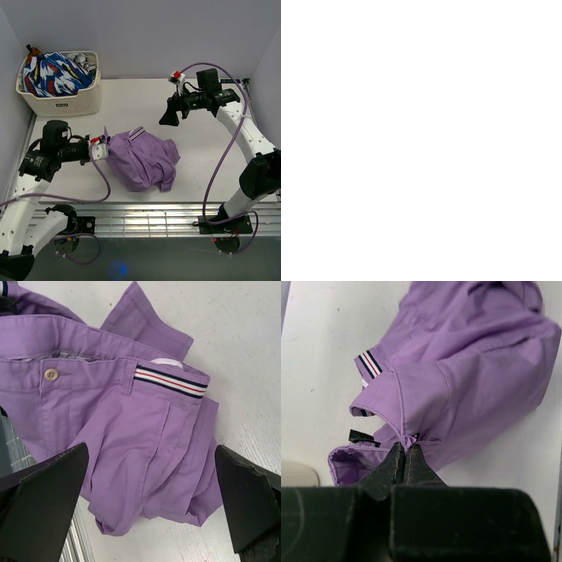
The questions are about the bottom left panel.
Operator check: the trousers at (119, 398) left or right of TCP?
Left
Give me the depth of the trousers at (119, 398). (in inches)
About 12.4 inches
